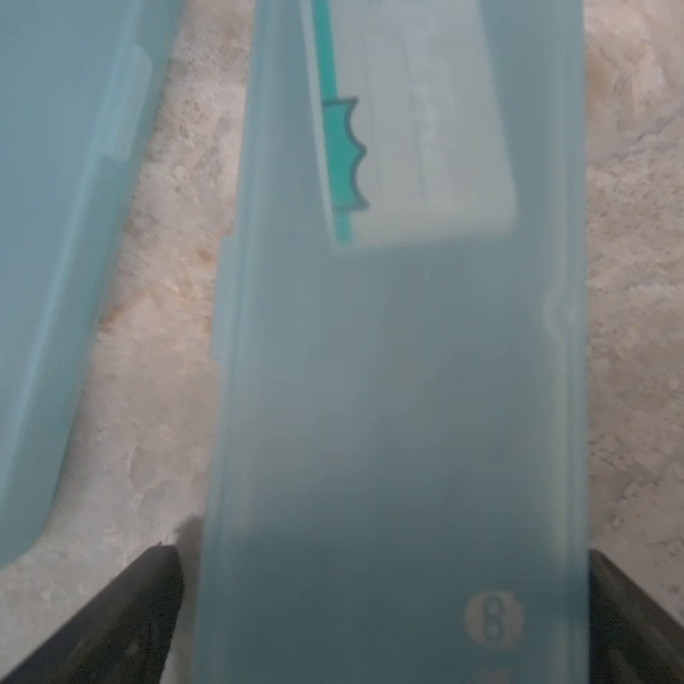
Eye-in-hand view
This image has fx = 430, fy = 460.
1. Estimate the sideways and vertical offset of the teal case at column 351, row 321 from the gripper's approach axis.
left: 0.6 centimeters, then up: 4.1 centimeters
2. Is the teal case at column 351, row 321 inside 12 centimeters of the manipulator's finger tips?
yes
